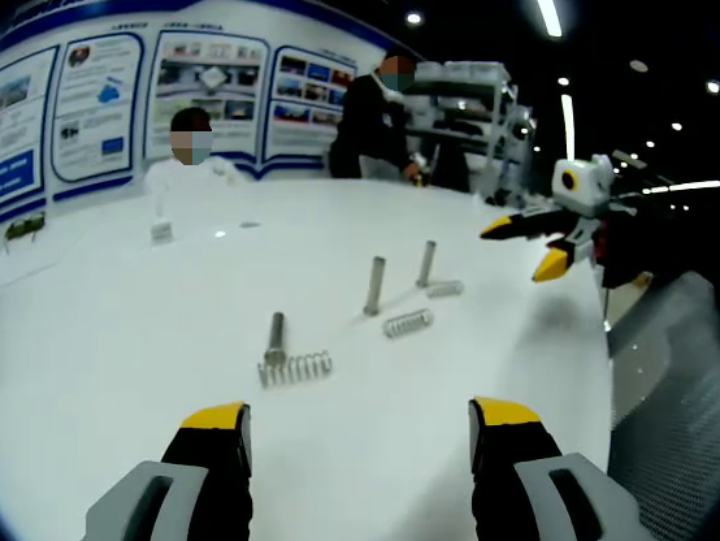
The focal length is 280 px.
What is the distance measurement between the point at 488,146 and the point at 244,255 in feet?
7.74

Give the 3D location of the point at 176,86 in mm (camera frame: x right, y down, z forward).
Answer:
(-1287, -1313, 1296)

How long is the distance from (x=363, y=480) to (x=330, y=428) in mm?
40

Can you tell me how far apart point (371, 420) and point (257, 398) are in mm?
75

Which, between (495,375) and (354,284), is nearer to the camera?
(495,375)

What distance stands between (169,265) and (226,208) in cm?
32.4

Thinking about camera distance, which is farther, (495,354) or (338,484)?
(495,354)

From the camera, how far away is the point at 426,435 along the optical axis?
0.490ft

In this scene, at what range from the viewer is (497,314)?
30.2cm

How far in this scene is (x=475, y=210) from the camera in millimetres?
1067

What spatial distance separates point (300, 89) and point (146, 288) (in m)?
2.43

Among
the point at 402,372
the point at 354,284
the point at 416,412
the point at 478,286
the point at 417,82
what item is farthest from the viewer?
the point at 417,82

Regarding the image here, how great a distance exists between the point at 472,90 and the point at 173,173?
2.59 metres

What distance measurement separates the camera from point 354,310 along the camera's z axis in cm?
27.4

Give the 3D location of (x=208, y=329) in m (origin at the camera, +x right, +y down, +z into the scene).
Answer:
(-0.132, 0.051, 0.211)

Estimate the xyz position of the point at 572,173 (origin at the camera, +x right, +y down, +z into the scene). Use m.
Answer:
(0.255, -0.117, 0.243)

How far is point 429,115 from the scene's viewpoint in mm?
2391

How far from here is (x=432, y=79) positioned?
2.18 m

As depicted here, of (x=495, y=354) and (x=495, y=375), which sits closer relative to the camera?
(x=495, y=375)

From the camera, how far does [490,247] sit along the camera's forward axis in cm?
56.6

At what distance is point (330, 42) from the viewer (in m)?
1.96

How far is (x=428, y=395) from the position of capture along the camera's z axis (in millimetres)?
181

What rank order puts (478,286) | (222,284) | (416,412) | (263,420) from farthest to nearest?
(478,286), (222,284), (416,412), (263,420)
